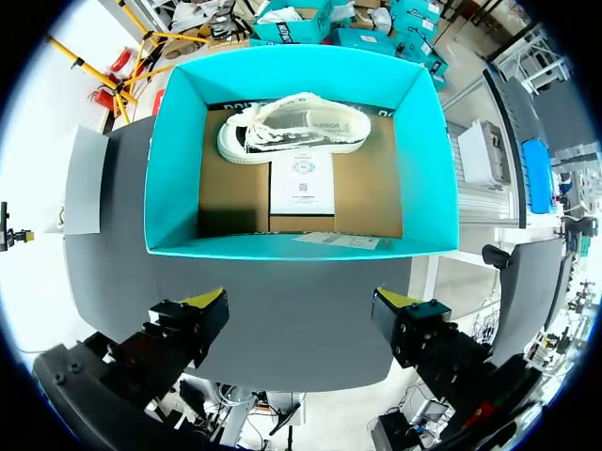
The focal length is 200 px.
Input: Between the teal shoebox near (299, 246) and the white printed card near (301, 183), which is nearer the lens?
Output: teal shoebox
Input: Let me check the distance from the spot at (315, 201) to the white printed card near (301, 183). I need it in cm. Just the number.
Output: 4.0
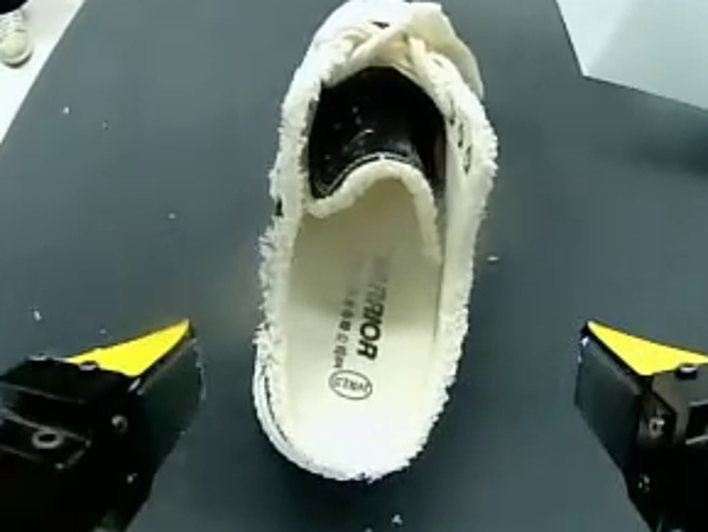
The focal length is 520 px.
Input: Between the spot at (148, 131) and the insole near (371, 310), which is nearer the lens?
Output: insole near (371, 310)
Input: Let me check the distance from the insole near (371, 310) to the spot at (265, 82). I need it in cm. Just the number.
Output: 16.0
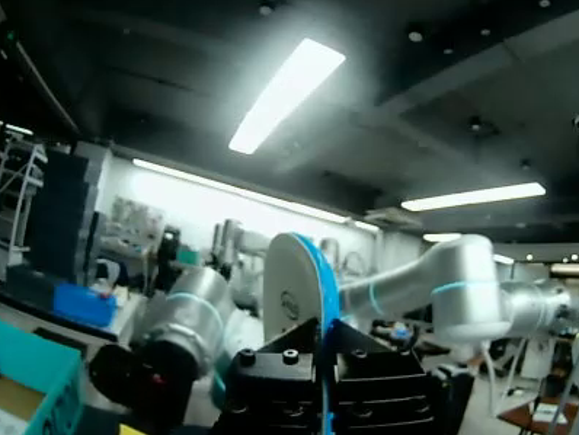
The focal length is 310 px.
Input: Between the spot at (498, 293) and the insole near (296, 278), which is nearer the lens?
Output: insole near (296, 278)
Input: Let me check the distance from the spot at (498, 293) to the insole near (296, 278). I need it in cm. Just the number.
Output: 46.2
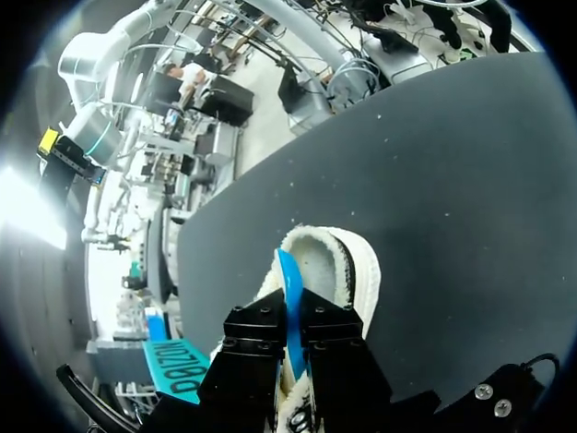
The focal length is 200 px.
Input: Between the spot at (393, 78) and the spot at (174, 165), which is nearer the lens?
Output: spot at (393, 78)
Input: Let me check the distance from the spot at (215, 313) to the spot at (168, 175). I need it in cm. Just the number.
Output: 372.6
